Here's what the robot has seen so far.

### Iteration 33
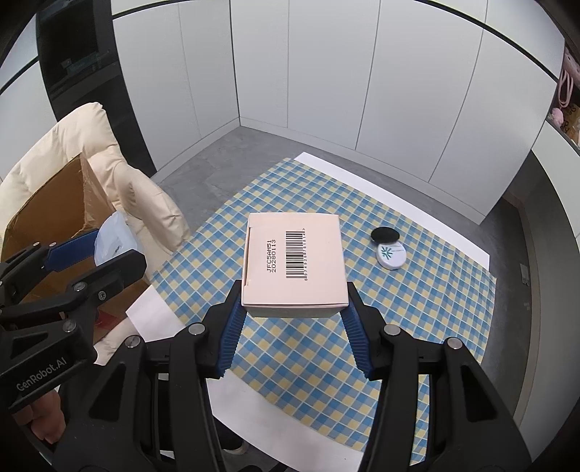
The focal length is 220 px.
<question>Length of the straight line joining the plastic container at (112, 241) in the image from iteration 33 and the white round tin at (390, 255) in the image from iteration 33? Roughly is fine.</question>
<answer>Around 38 centimetres.</answer>

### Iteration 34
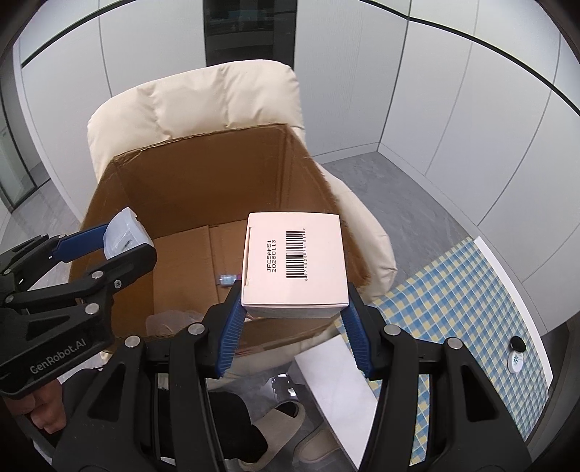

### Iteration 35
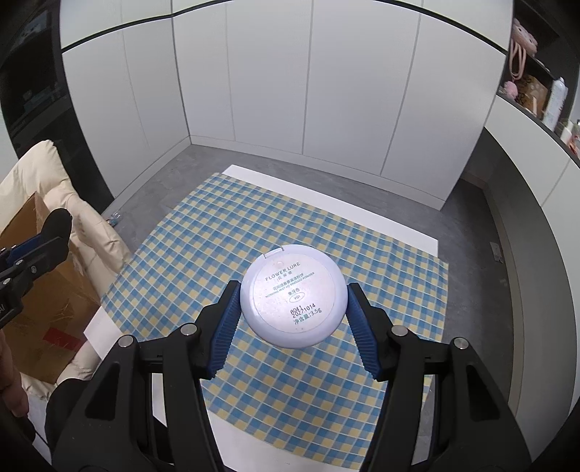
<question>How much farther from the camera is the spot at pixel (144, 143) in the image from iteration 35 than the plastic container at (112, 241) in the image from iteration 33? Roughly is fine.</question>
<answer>99 centimetres.</answer>
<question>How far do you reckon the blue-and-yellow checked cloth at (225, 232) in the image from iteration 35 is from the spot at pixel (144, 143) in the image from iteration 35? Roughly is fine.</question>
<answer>Around 118 centimetres.</answer>

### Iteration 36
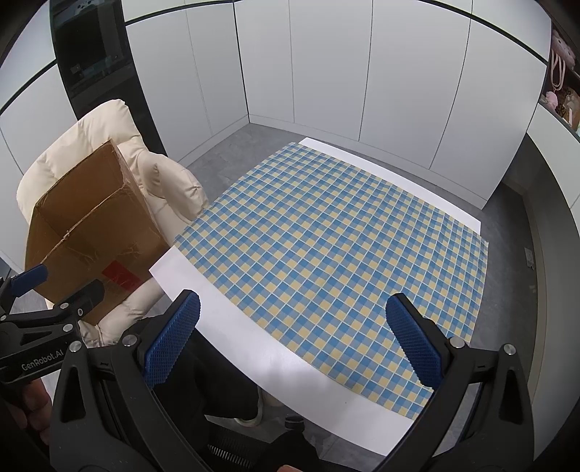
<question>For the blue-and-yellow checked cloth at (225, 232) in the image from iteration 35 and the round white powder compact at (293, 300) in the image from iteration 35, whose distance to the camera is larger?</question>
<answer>The blue-and-yellow checked cloth.</answer>
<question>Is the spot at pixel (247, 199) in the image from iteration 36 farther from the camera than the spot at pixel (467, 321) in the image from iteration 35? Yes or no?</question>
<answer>No.</answer>
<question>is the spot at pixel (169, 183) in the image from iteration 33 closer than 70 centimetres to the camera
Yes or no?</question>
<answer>No.</answer>
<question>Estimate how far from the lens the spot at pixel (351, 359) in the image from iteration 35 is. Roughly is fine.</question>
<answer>Around 28 centimetres.</answer>
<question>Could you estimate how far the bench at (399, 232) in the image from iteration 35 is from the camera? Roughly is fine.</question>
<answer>Around 43 centimetres.</answer>
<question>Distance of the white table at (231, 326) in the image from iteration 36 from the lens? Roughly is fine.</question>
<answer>Around 31 centimetres.</answer>
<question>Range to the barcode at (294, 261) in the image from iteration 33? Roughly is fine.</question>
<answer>Around 11 centimetres.</answer>
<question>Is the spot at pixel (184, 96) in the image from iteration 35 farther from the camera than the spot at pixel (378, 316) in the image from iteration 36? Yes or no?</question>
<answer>Yes.</answer>
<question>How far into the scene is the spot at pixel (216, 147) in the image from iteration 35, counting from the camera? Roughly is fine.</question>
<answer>Around 147 centimetres.</answer>
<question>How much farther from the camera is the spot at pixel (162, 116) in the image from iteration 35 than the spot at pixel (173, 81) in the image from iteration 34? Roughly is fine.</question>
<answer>78 centimetres.</answer>
